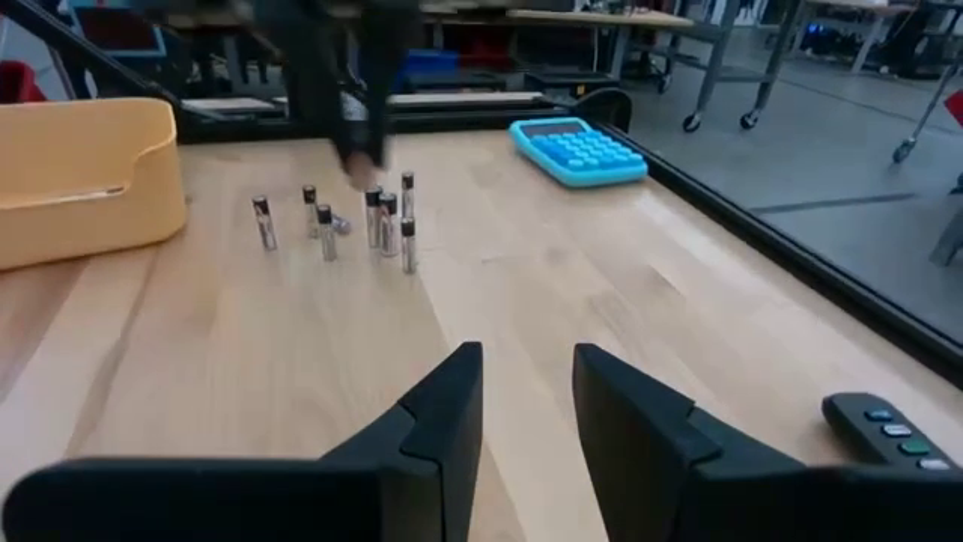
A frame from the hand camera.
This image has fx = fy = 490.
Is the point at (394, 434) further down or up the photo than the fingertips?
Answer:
Down.
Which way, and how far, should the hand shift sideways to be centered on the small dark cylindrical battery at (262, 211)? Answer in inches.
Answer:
Left: 7.0 inches.
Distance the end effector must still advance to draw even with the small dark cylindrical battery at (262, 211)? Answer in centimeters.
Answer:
~26.2 centimeters.
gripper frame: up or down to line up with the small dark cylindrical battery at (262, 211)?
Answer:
Down.
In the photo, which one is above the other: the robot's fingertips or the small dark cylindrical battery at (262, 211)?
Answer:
The small dark cylindrical battery at (262, 211).
